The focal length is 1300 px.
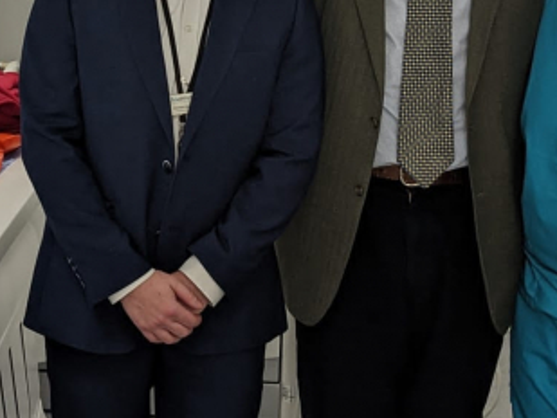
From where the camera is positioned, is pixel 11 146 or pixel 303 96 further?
pixel 11 146

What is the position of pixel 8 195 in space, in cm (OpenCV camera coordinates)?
(-47, -2, 225)

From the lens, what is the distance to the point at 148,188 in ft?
5.61

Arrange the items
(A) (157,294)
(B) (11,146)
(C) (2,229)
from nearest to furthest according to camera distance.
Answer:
(A) (157,294) < (C) (2,229) < (B) (11,146)

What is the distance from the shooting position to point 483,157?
69.2 inches

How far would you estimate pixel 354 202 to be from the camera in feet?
5.81

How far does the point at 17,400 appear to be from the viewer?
2.69m

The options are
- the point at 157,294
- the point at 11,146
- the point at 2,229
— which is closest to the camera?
the point at 157,294

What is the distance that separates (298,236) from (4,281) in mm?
698

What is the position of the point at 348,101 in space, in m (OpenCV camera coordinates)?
(0.09, -0.14, 1.77)

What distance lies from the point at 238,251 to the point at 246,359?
0.17 meters

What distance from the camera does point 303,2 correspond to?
175 centimetres

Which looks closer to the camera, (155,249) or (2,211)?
(155,249)

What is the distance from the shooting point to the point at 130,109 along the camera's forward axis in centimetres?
168

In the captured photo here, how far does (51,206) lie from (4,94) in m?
1.02

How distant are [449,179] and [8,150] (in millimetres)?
1081

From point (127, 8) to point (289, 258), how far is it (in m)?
0.43

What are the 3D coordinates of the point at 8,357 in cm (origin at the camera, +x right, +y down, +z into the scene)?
(-54, 30, 260)

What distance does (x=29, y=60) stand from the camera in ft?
5.57

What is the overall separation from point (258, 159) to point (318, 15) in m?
0.23

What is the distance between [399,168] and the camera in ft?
5.85

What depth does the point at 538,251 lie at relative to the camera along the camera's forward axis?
1.78 metres
